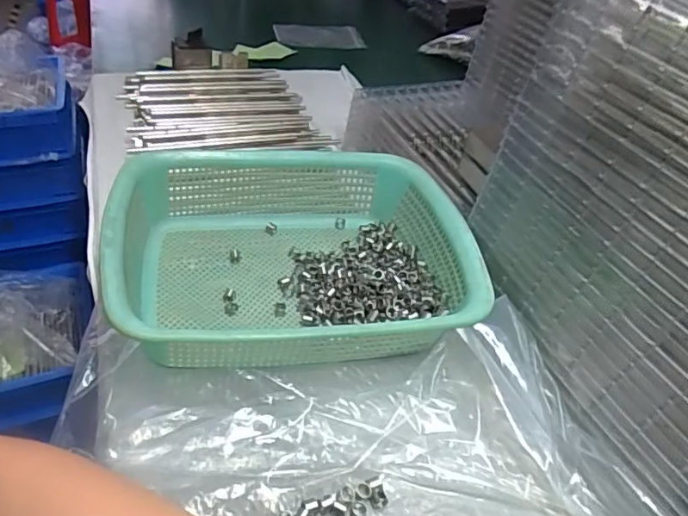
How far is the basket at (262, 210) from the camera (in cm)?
46.3
